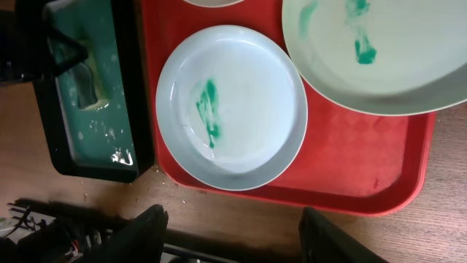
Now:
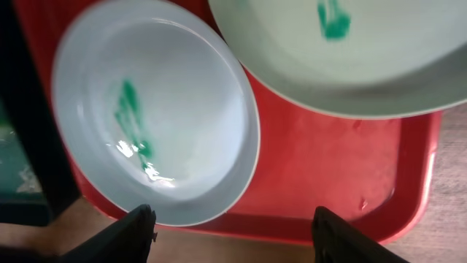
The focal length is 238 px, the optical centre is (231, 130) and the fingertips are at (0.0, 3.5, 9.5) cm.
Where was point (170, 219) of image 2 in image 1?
[223, 185]
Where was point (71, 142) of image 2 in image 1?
[161, 121]
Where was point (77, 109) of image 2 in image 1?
[169, 98]
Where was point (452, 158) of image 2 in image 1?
[445, 153]
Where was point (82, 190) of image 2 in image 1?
[159, 160]
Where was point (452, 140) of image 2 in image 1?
[445, 139]
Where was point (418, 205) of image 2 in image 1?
[415, 188]
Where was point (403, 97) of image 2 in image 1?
[410, 105]
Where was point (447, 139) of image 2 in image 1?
[442, 139]
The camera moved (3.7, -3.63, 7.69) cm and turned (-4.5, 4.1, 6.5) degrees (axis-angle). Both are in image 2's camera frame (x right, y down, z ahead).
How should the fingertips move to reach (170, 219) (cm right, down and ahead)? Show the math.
In image 1: (223, 185)
Lens distortion: small
With the camera's turn undone = (223, 185) rotated by (4.5, -4.1, -6.5) degrees = (211, 167)
Disparity in y = 167 - 219 = -52 px
Pixels from centre = 167 - 130 = 37 px
Depth = (focal length · move down - pixels from centre · move ahead) / disparity = (238 · (-3.63) - 37 · 7.69) / (-52) = (-863.94 - 284.53) / (-52) = -1148.47 / (-52) = 22.1 cm
Right of the camera = (x - centre x) · depth / focal length = (170 - 231) · 22.1 / 238 = -5.7 cm
Down from the camera = (y - centre y) · depth / focal length = (219 - 130) · 22.1 / 238 = 8.3 cm
From the fingertips = (right, down, depth) - fingertips = (-5.7, 8.3, 22.1) - (0.0, 3.5, 9.5) = (-5.7, 4.8, 12.6) cm
Between the fingers? no
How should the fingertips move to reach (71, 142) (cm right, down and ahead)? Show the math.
In image 1: (161, 121)
Lens distortion: small
With the camera's turn undone = (161, 121) rotated by (4.5, -4.1, -6.5) degrees = (140, 111)
Disparity in x = 140 - 71 = 69 px
Pixels from centre = 140 - 231 = -91 px
Depth = (focal length · move right - pixels from centre · move ahead) / disparity = (238 · 3.7 - (-91) · 7.69) / 69 = (880.6 - (-699.79)) / 69 = 1580.39 / 69 = 22.9 cm
Right of the camera ≈ -15.6 cm
Down from the camera ≈ 1.1 cm
From the fingertips = (right, down, depth) - fingertips = (-15.6, 1.1, 22.9) - (0.0, 3.5, 9.5) = (-15.6, -2.4, 13.4) cm
Between the fingers? no
